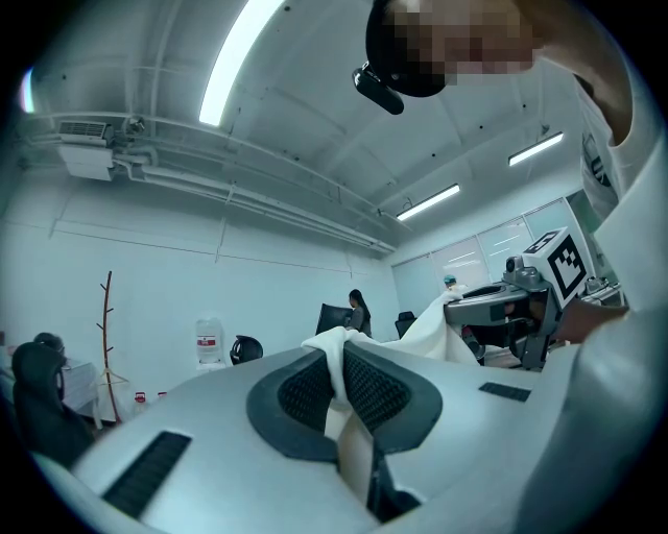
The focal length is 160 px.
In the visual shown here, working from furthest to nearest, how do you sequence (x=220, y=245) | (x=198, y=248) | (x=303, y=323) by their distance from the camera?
(x=303, y=323) > (x=220, y=245) > (x=198, y=248)

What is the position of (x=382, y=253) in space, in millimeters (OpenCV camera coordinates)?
(1363, -347, 4397)

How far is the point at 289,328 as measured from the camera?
2.042m

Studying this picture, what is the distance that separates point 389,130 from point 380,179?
1.044 meters

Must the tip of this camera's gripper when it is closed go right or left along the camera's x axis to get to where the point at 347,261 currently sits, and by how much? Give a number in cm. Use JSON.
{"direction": "right", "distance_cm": 24.6}

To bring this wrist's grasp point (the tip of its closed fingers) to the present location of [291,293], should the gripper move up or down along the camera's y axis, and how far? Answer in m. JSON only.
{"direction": "down", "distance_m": 0.350}

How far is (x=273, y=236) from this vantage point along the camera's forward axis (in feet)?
7.711

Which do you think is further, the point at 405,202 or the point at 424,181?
the point at 405,202

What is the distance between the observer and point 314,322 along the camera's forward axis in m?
2.314

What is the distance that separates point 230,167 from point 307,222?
149.9 cm

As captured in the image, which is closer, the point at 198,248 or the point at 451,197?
the point at 198,248

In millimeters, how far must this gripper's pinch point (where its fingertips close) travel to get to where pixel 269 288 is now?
2151

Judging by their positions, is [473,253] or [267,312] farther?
[473,253]

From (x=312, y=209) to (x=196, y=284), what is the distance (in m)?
2.224

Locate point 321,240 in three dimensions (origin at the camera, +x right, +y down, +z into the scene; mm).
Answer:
(-248, -495, 3001)

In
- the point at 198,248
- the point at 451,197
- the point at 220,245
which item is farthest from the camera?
the point at 451,197

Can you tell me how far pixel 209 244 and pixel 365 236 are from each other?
2587mm

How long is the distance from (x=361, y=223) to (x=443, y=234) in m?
1.913

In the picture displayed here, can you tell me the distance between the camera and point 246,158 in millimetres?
1935

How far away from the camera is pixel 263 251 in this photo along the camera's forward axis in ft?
7.085

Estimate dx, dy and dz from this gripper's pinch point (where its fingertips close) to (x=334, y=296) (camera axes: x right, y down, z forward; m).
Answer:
(-0.014, 0.488, 2.628)

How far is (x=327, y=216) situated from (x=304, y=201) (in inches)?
20.97

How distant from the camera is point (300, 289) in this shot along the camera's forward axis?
92.79 inches

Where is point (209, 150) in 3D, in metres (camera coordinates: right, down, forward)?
(-1.542, -1.421, 1.368)

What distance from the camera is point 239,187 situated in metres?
1.542

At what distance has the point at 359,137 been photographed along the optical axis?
6.141 ft

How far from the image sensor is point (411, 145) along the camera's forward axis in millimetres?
2156
